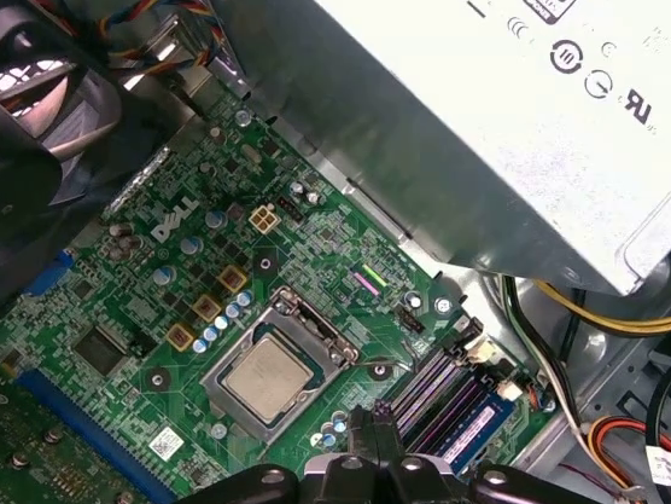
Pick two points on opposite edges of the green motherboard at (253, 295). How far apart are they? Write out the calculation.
Real span: about 16.0 cm
Opposite edges: (119, 444), (343, 196)
Apparent span = sqrt((343 - 119)^2 + (444 - 196)^2) = 334 px
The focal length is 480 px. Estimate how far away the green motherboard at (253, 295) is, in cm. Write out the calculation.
Depth = focal length * real span / apparent span = 480 * 16.0 / 334 = 23.0 cm
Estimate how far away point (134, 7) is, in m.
0.146
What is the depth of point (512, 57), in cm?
9.3
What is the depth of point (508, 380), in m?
0.234
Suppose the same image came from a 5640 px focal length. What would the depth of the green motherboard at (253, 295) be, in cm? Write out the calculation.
Depth = focal length * real span / apparent span = 5640 * 16.0 / 334 = 270.2 cm
